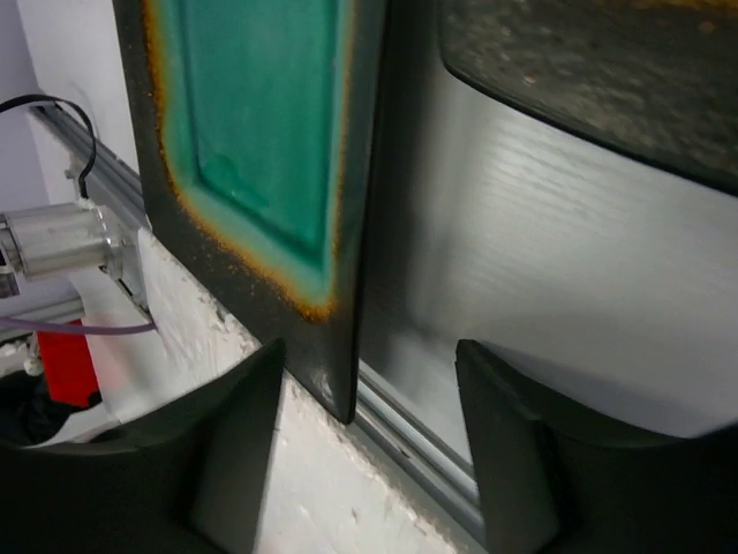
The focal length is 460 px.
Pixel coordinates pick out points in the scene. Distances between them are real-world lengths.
Tell me the distance between point (473, 488) and point (376, 480). Tell me briefly.
Just about 0.057 m.
what is distance of point (277, 25) to the camera
Tell me briefly.
Looks like 0.162 m.
How far does the camera sit from point (334, 171)? Tell me briefly.
Maybe 0.155 m.
